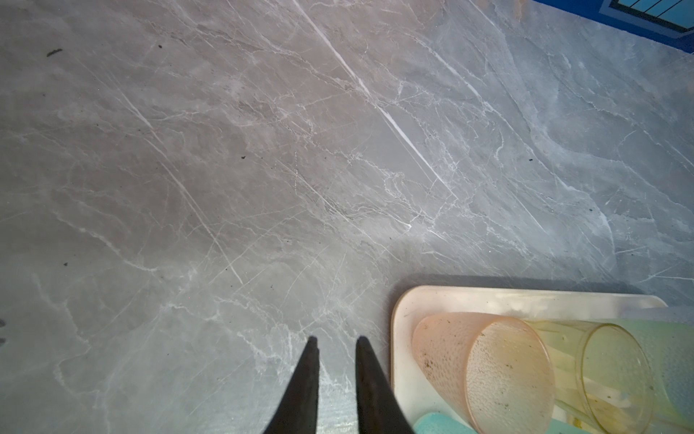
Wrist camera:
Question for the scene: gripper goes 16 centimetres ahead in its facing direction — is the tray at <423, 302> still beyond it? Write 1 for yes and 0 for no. 0
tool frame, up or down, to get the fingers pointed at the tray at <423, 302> down
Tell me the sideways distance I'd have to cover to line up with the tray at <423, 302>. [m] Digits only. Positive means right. 0.083
